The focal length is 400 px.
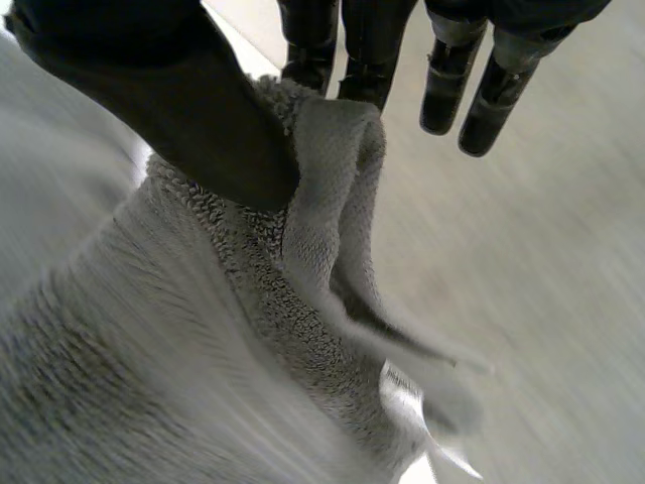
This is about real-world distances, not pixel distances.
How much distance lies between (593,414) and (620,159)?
1.057ft

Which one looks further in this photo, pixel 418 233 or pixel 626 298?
pixel 418 233

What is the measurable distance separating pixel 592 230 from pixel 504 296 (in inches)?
5.48

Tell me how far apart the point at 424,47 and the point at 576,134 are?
0.330 metres

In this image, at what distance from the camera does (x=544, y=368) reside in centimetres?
50.1

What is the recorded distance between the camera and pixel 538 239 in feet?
1.788

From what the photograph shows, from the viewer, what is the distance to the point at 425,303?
614mm

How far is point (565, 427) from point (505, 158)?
0.371 m

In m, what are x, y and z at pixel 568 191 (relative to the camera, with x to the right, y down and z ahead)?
(0.342, -0.065, 0.539)

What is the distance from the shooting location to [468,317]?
0.571 metres

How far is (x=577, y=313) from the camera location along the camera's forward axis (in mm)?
496

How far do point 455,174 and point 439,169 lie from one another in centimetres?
2.8

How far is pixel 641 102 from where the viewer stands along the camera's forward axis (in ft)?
1.697

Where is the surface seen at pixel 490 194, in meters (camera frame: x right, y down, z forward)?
(0.260, -0.068, 0.601)

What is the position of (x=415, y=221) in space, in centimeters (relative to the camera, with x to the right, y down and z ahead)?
(16.0, -2.9, 66.0)

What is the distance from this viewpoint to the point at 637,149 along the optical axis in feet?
1.661

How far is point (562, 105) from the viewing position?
0.573 meters

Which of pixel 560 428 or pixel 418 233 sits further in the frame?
pixel 418 233

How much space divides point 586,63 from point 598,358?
414 mm

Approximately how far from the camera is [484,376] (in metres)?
0.538
